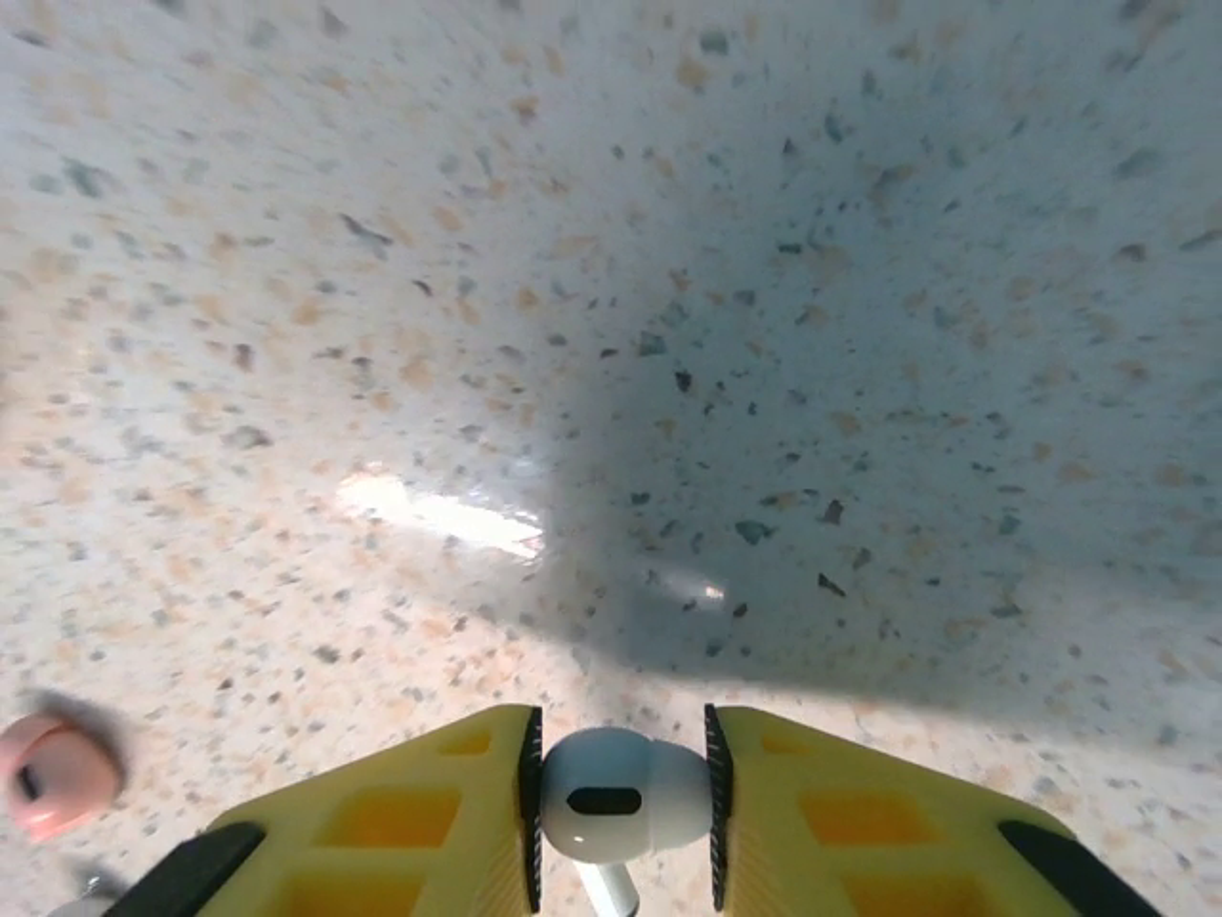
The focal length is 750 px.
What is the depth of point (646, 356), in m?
0.088
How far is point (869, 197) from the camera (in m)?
0.077
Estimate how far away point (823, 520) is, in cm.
9.1
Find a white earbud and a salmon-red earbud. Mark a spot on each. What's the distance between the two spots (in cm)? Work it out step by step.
White earbud: at (615, 797), depth ≈ 8.5 cm
Salmon-red earbud: at (54, 774), depth ≈ 13.0 cm
Offset across the image ≈ 10.0 cm
Depth offset = 13.0 - 8.5 = 4.5 cm
Total distance = √(offset across the image² + depth offset²) = √(10.0² + 4.5²) = 11.0 cm
